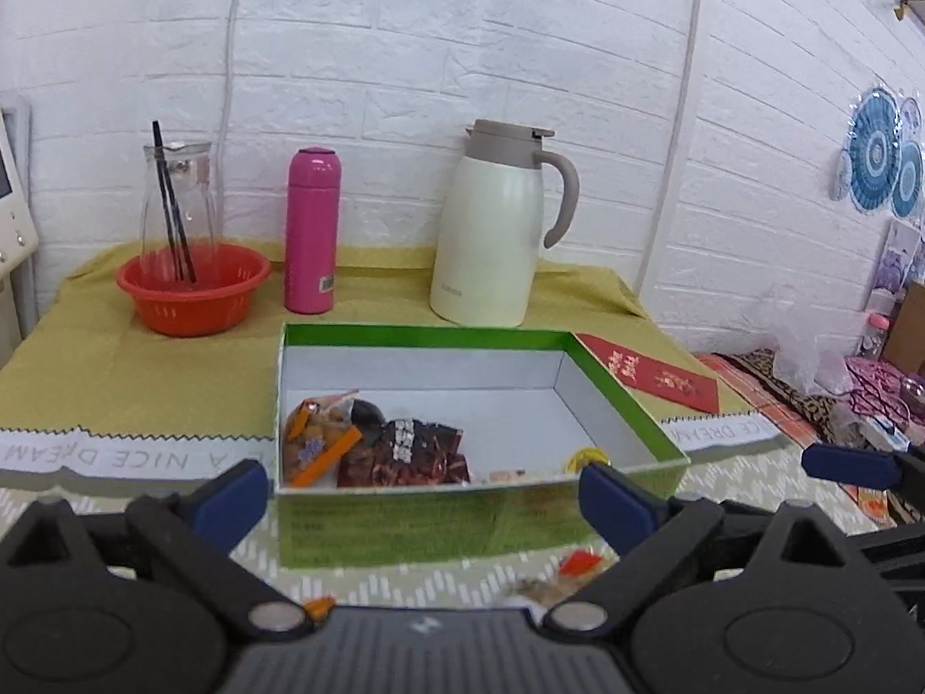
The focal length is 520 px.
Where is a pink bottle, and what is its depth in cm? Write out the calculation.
Pixel: (313, 231)
Endpoints: (285, 229), (337, 232)
Apparent span = √((337 − 285)² + (232 − 229)²) = 52 px
Real span ≈ 6.3 cm
Depth = focal length × real span ÷ apparent span = 520 × 6.3 ÷ 52 = 63.0 cm
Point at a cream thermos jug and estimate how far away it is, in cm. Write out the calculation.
Pixel: (494, 227)
Endpoints: (441, 211), (559, 240)
Apparent span = √((559 − 441)² + (240 − 211)²) = 122 px
Real span ≈ 15.2 cm
Depth = focal length × real span ÷ apparent span = 520 × 15.2 ÷ 122 = 64.8 cm
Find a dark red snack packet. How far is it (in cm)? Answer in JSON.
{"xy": [407, 456], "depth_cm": 37.9}
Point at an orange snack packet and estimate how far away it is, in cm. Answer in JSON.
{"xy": [314, 435], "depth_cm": 34.8}
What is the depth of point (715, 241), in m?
0.833
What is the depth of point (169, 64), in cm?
52.4
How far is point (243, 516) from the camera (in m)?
0.121
